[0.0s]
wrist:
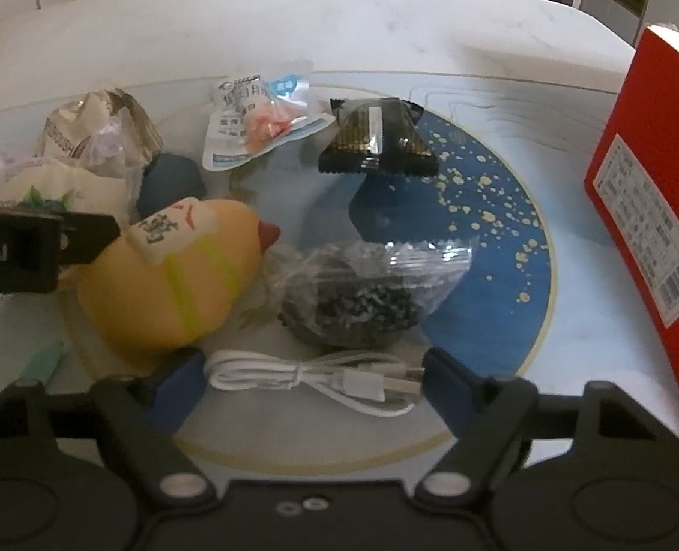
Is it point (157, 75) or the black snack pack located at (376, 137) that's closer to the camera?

black snack pack located at (376, 137)

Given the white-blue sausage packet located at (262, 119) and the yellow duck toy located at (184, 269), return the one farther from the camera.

white-blue sausage packet

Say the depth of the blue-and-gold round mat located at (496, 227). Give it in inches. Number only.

8.5

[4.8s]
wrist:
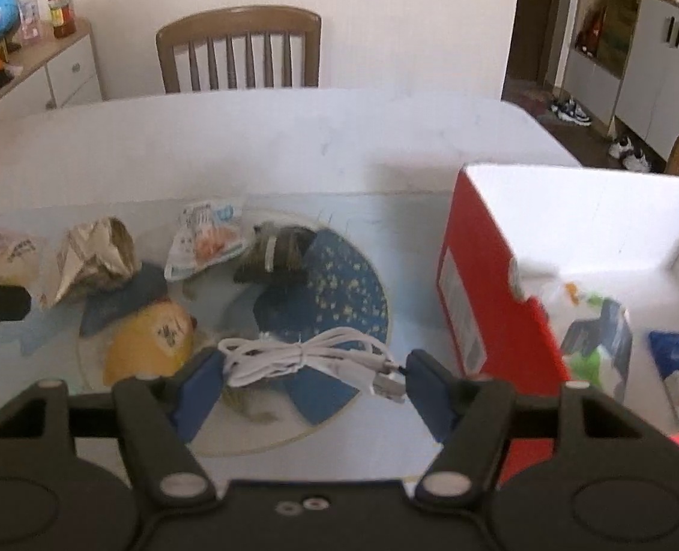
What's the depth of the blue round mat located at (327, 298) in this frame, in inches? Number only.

13.7

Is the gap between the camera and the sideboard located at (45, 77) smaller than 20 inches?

no

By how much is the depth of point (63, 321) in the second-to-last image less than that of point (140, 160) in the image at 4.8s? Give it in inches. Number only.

12.7

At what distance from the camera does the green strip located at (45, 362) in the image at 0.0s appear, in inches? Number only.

6.1

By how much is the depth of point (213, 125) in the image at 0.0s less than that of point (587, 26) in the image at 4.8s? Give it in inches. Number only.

81.1

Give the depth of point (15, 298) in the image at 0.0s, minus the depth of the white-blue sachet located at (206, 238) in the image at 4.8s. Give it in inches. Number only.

-7.7

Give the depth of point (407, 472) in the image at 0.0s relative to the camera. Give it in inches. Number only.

5.6

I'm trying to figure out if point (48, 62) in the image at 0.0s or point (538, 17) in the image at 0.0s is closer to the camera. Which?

point (48, 62) in the image at 0.0s

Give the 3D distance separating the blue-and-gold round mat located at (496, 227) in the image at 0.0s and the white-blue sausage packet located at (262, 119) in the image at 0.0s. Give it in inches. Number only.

5.5

